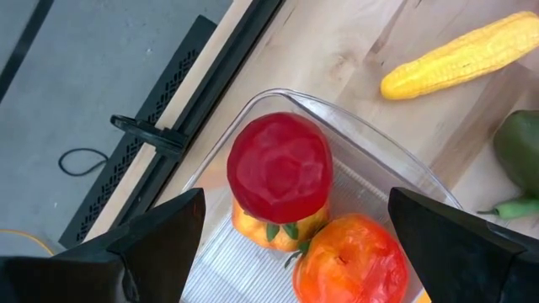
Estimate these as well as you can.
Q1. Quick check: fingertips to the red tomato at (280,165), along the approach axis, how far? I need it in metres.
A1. Approx. 0.04 m.

